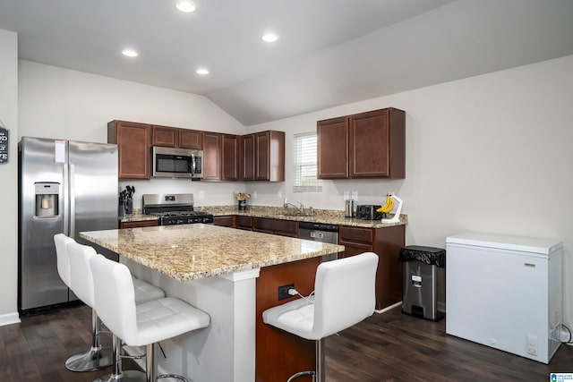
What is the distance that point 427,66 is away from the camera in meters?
3.67

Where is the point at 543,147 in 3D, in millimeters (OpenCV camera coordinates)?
(2305, -393, 3166)

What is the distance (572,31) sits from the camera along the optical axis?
280cm

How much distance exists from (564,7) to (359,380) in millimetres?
3084

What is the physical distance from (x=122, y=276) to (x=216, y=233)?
140cm

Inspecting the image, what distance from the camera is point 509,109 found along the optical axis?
3.38 metres

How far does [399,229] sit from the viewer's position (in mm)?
4070

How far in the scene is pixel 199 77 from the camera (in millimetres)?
4910

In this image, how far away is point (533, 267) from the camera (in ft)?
8.78

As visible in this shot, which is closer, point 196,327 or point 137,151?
point 196,327

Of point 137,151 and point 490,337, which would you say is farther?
point 137,151

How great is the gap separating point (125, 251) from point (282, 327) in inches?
39.5

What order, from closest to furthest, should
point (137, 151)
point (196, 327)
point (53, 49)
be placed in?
point (196, 327) < point (53, 49) < point (137, 151)

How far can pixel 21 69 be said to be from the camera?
4219mm

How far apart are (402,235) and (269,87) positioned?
270 centimetres

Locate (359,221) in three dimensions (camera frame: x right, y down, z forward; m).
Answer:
(0.84, 0.35, 4.08)

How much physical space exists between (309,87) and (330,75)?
0.46 metres

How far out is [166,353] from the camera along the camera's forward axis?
230cm

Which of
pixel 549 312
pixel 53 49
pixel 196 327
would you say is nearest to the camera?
pixel 196 327

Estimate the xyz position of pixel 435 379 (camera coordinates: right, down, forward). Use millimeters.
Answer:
(1005, 1274, 2385)

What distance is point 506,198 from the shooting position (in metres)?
3.39

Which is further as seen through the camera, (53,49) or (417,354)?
(53,49)

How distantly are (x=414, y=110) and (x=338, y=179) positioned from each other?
1233 mm
